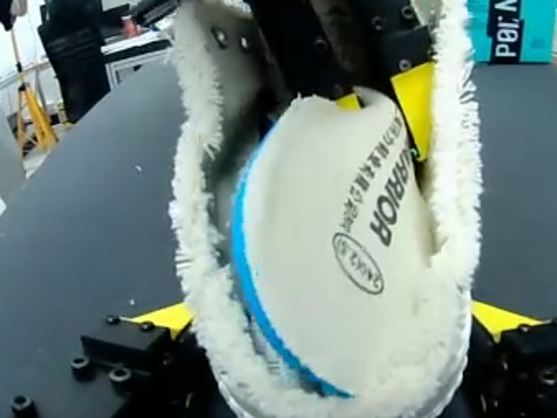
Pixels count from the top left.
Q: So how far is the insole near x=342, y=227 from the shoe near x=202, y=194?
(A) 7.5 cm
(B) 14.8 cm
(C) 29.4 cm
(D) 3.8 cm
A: D
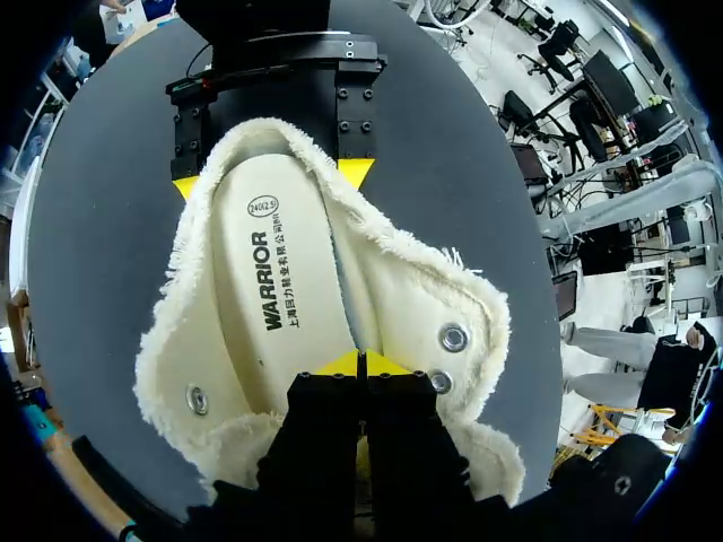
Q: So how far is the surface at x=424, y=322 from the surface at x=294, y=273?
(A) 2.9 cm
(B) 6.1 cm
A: B
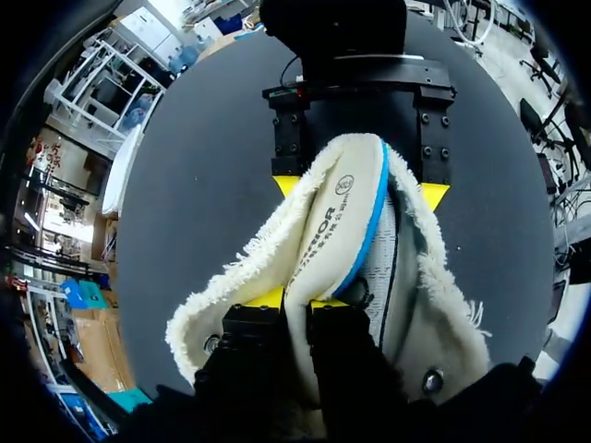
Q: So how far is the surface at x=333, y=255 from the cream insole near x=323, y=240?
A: 0.9 cm
